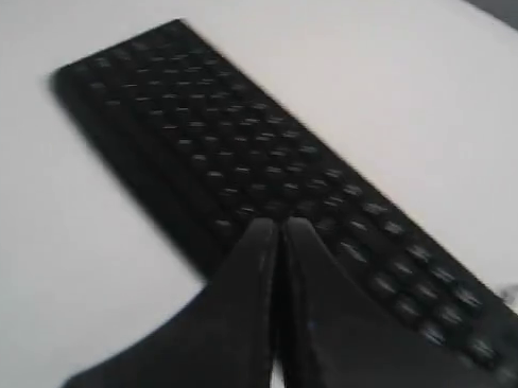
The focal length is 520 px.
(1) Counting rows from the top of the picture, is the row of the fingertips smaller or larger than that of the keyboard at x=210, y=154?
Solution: The row number is larger for the fingertips.
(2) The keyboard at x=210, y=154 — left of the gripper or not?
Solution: Yes.
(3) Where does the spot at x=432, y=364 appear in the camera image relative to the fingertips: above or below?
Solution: The spot at x=432, y=364 appears below the fingertips in the camera image.
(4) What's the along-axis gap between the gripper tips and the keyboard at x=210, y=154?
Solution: Something like 0.272 m.
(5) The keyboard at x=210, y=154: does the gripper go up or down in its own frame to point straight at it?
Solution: It's down in the gripper's frame.
